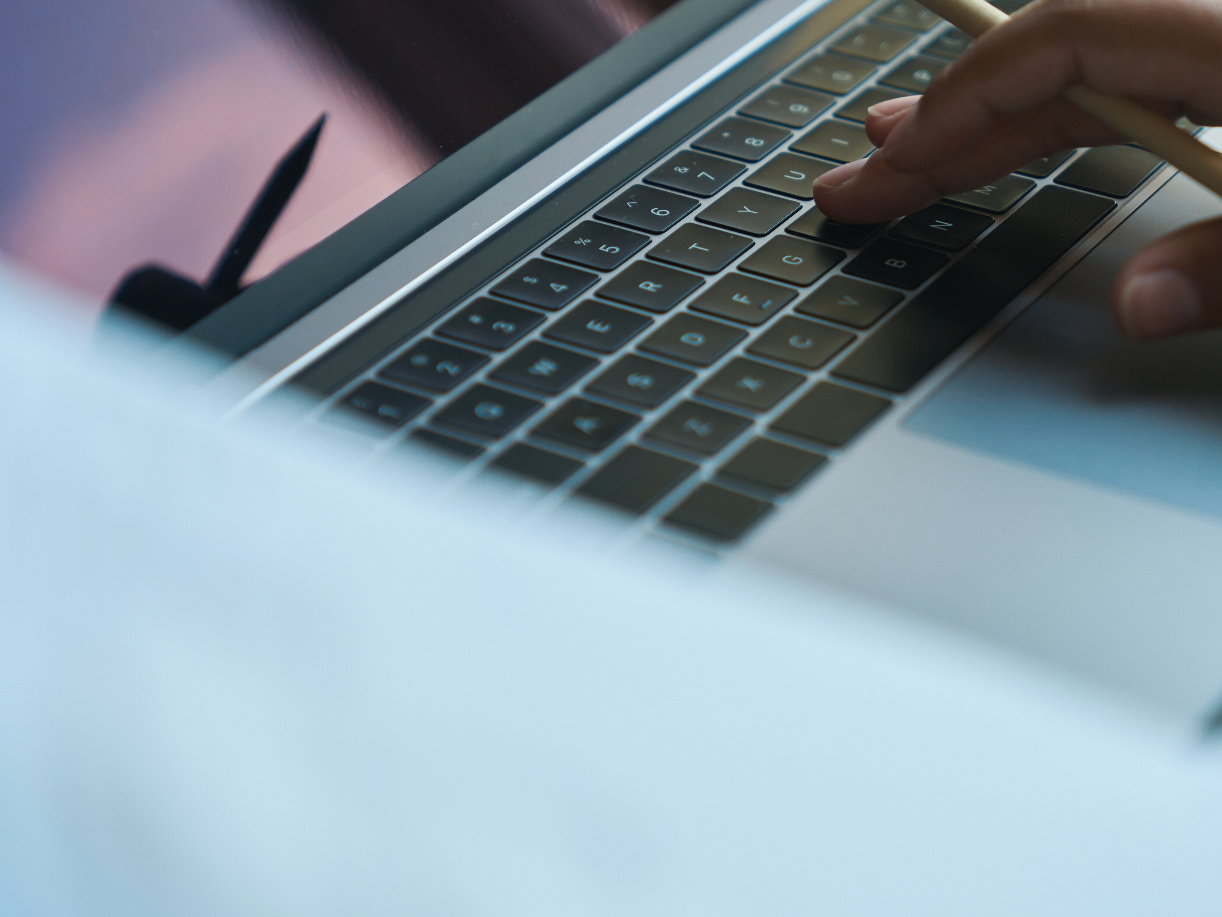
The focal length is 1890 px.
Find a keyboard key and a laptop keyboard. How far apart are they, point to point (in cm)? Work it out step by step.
Keyboard key: at (973, 291), depth ~ 42.9 cm
Laptop keyboard: at (738, 298), depth ~ 42.7 cm
Gap in the image plane ~ 5.3 cm
Depth gap = 42.9 - 42.7 = 0.2 cm
Total distance = sqrt(gap in the image plane**2 + depth gap**2) = sqrt(5.3**2 + 0.2**2) = 5.3 cm
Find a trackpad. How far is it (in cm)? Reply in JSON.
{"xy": [1199, 391], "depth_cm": 39.3}
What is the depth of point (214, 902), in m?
0.241
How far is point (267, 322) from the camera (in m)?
0.409
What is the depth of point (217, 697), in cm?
24.3
